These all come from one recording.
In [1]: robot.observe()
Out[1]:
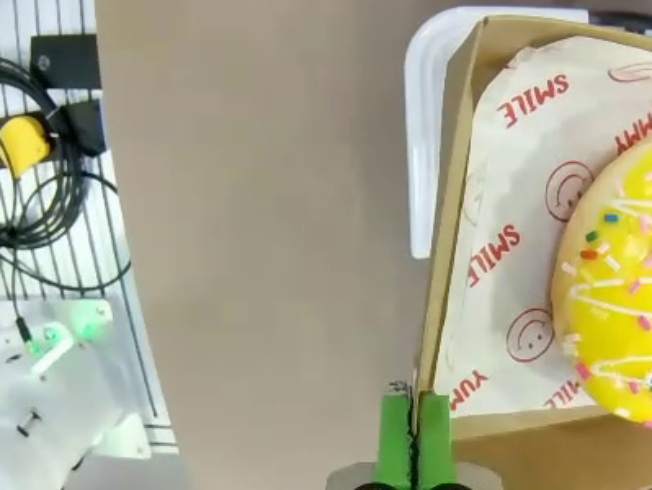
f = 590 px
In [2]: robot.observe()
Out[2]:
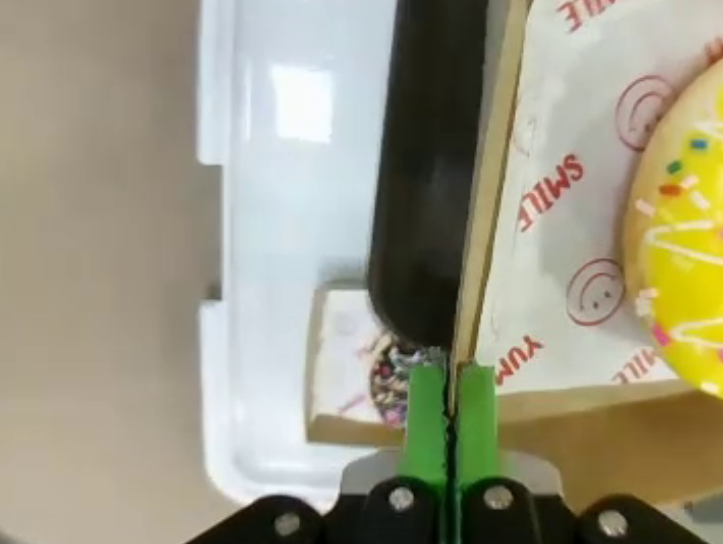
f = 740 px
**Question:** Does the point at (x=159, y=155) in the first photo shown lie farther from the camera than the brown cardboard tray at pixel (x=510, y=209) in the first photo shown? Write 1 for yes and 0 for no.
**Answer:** 1

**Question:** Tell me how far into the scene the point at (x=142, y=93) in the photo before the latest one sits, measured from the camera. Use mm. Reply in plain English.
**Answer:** It's roughly 446 mm from the lens.

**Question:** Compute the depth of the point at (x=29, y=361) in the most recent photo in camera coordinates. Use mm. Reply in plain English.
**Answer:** 545 mm from the camera.

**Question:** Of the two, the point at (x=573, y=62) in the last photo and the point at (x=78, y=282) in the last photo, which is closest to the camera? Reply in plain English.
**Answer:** The point at (x=573, y=62) in the last photo is the nearer one.

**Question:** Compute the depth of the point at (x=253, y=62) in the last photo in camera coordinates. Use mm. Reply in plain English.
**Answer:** Roughly 444 mm.

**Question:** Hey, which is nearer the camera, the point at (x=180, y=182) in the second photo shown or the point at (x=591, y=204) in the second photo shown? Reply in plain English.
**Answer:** I'd say the point at (x=591, y=204) in the second photo shown.

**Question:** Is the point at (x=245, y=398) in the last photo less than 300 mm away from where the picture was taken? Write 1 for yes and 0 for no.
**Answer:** 0

